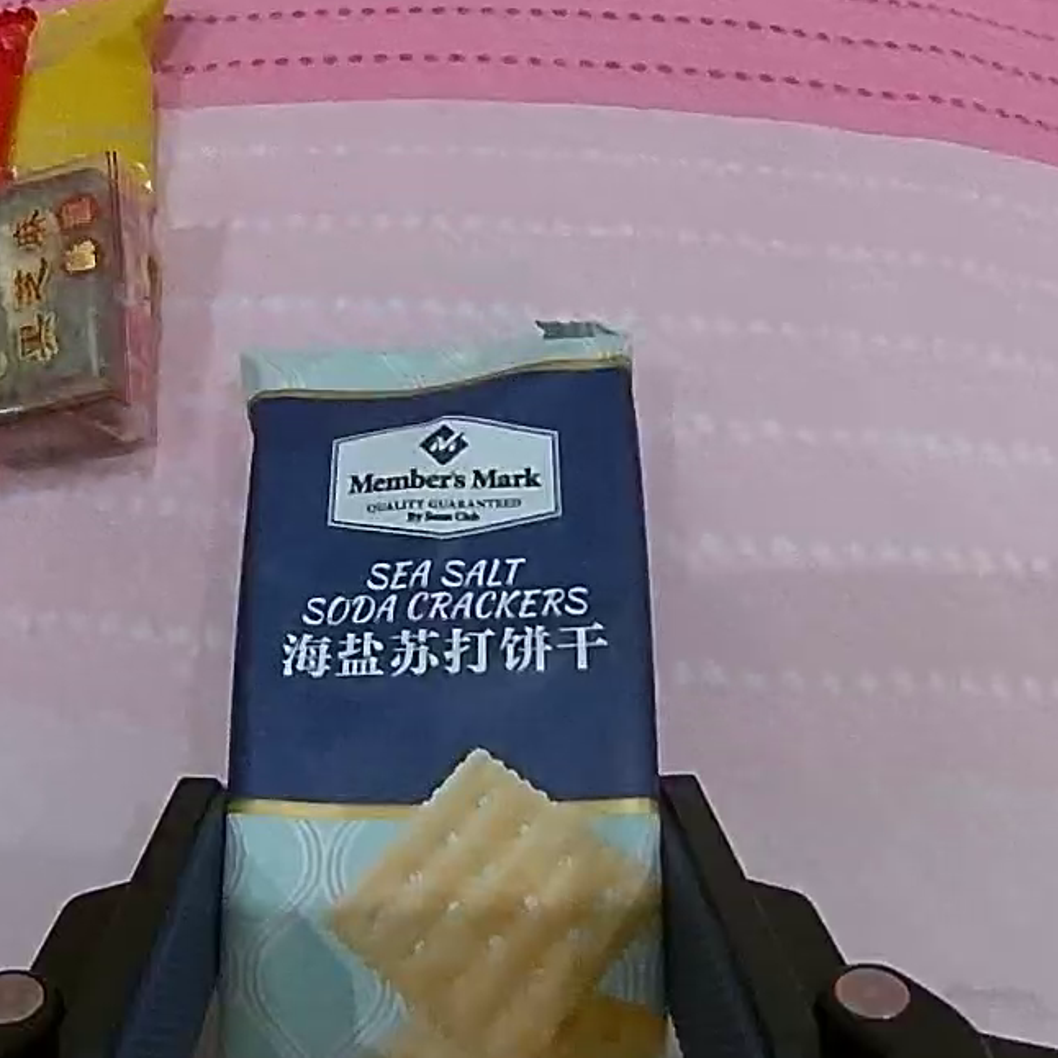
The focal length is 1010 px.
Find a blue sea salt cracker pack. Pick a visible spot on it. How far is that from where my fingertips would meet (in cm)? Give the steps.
Where the fingertips would meet: at (439, 825), depth ≈ 12.9 cm
Blue sea salt cracker pack: at (443, 980), depth ≈ 10.1 cm
Forward = object depth - fingertip depth = 10.1 - 12.9 = -2.8 cm
Right of the fingertips ≈ 0.0 cm
Down from the fingertips ≈ 1.0 cm
Straight-line distance = √(forward² + right² + down²) = √((-2.8)² + 0.0² + 1.0²) = 3.0 cm
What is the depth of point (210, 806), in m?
0.11
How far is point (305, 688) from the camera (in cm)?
11.8
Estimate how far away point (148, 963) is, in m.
0.08
